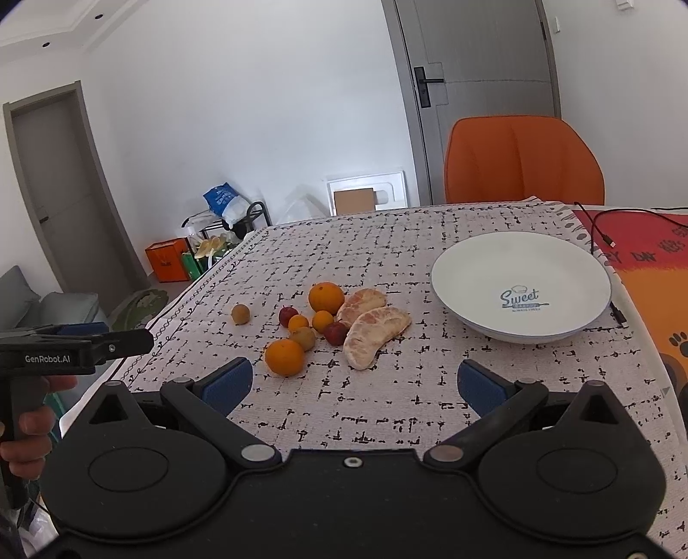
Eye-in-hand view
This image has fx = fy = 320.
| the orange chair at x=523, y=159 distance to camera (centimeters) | 75 |
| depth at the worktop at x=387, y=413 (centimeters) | 25 |
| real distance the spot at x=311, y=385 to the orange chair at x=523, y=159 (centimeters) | 81 |
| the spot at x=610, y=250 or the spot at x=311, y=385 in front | spot at x=311, y=385 |
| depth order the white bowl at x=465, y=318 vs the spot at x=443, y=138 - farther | spot at x=443, y=138 |
